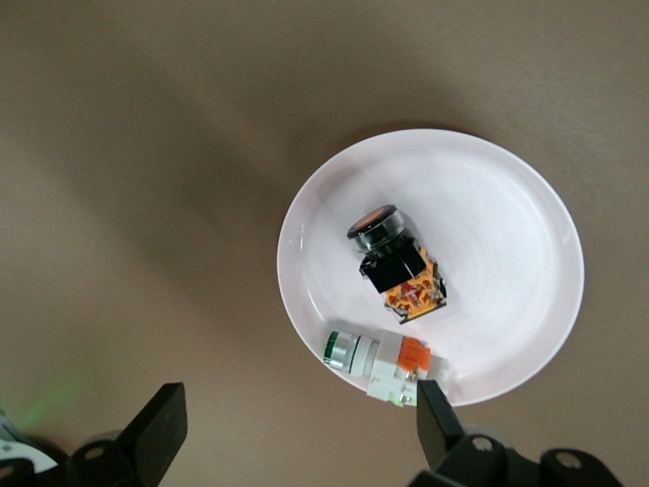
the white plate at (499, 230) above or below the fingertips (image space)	Above.
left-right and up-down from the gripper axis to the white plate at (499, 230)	11 centimeters to the right; 6 centimeters up.
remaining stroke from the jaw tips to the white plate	8 centimeters.
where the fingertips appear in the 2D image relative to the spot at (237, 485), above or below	Above.
